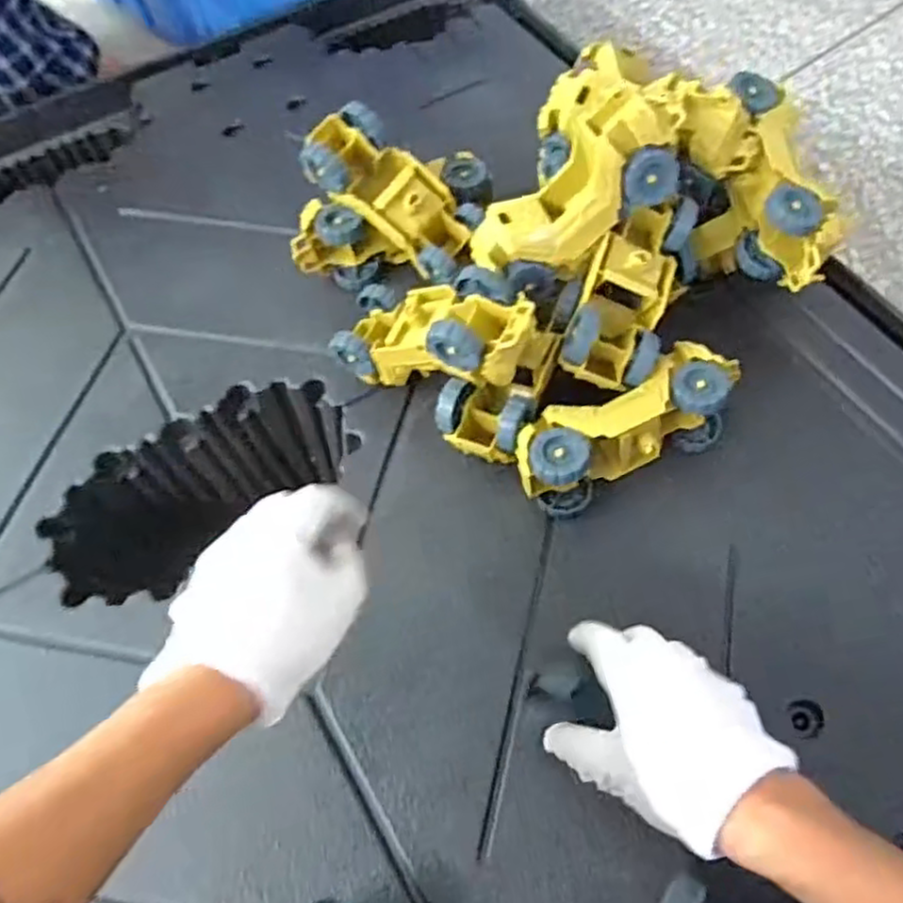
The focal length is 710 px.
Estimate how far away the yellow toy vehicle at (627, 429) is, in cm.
51.2
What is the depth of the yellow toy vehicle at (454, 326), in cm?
51.3
